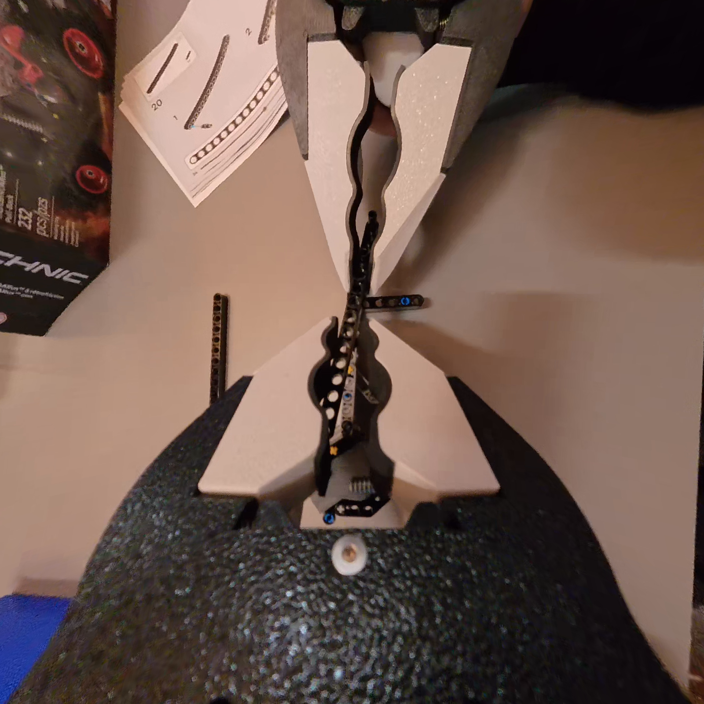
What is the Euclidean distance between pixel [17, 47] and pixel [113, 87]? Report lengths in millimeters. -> About 72 mm
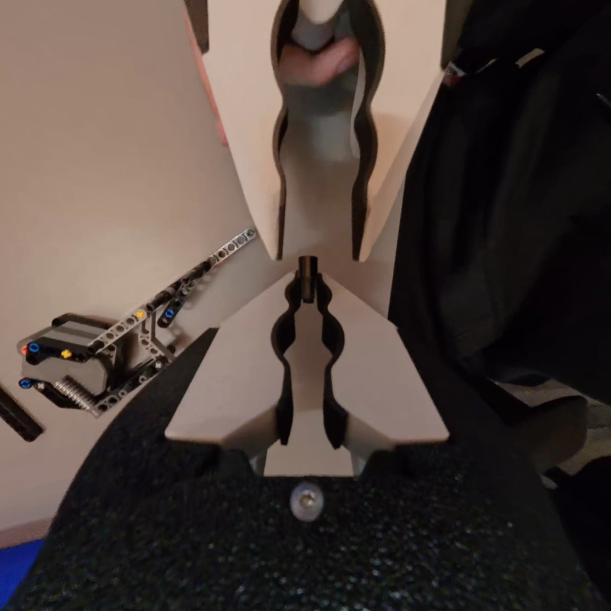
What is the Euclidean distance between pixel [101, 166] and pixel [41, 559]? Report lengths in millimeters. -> About 214 mm
